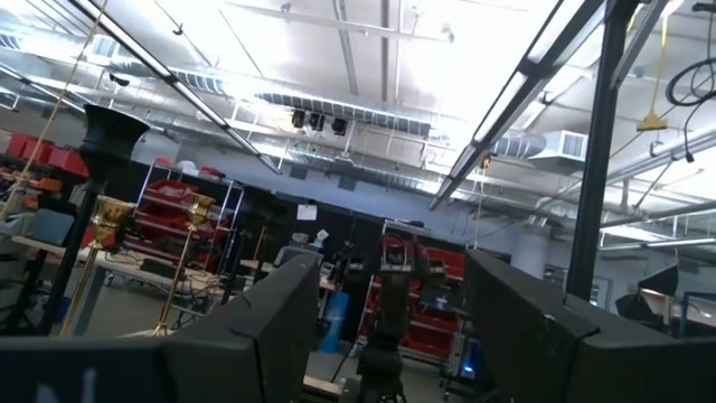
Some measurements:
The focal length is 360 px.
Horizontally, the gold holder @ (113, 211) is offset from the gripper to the left.
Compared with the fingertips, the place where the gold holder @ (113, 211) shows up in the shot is higher.
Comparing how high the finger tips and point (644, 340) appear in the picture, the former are higher.
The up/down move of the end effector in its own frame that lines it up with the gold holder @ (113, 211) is 6 centimetres down.
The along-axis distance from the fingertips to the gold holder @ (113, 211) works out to 21 centimetres.
